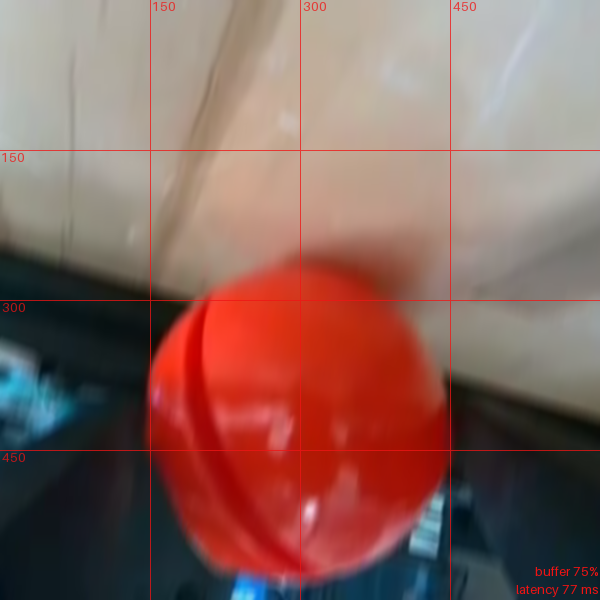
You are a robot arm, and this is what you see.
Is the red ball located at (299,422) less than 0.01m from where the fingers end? nope
